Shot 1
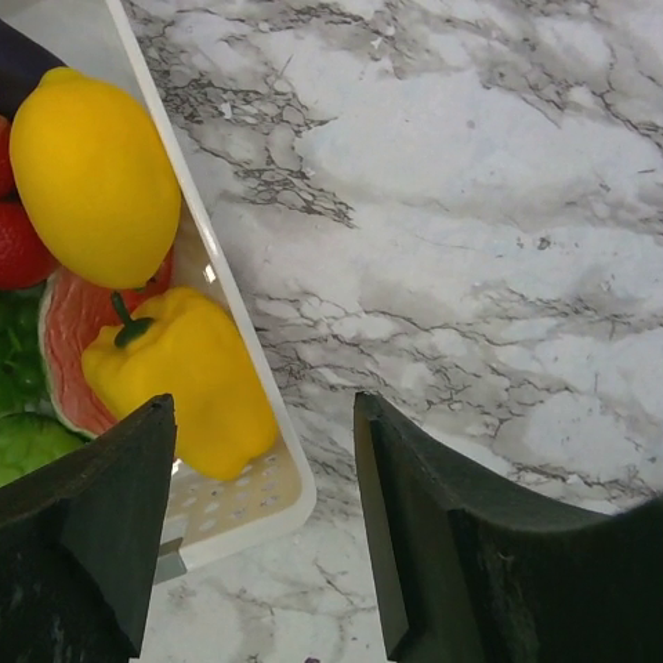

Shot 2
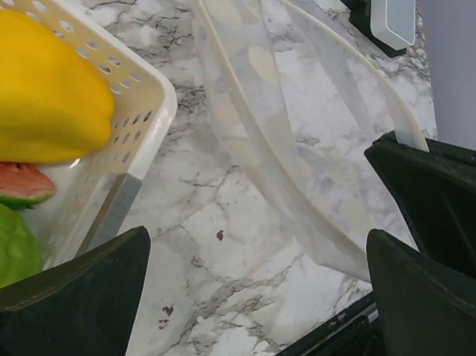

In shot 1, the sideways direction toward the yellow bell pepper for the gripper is left.
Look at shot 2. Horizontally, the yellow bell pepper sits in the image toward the left.
